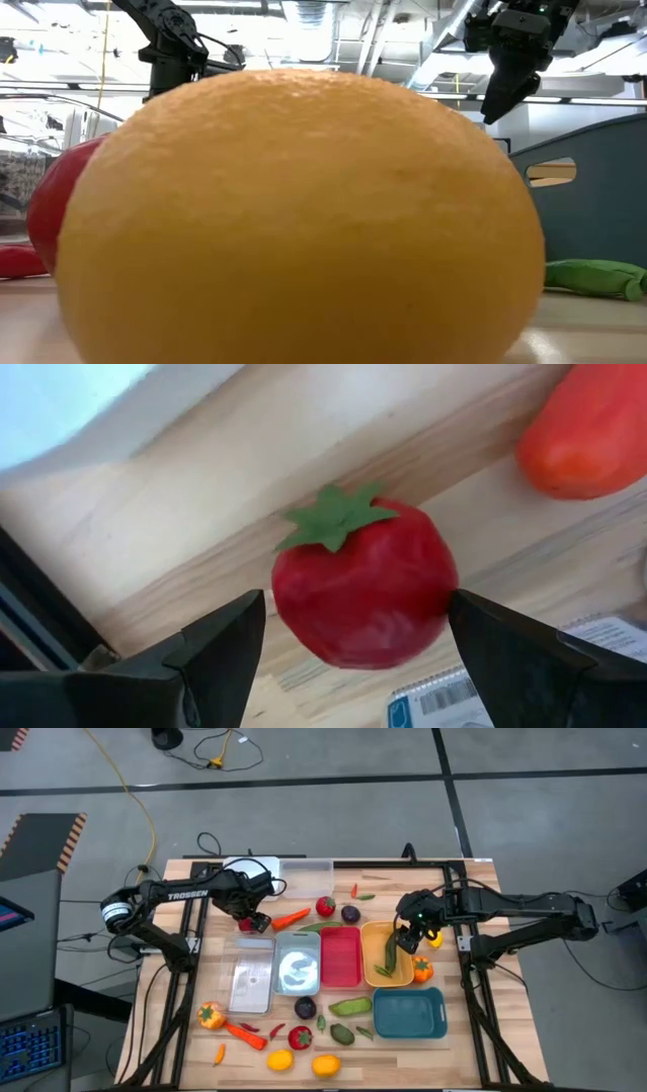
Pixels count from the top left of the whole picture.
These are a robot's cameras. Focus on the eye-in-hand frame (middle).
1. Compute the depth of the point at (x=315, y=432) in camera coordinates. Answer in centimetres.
14.7 centimetres
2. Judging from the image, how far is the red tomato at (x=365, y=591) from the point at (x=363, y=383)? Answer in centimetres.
9.2 centimetres
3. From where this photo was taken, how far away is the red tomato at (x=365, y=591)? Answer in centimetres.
10.4 centimetres
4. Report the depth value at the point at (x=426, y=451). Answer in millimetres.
146 millimetres
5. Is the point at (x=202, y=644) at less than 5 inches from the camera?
yes
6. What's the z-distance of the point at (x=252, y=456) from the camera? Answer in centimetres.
15.3 centimetres
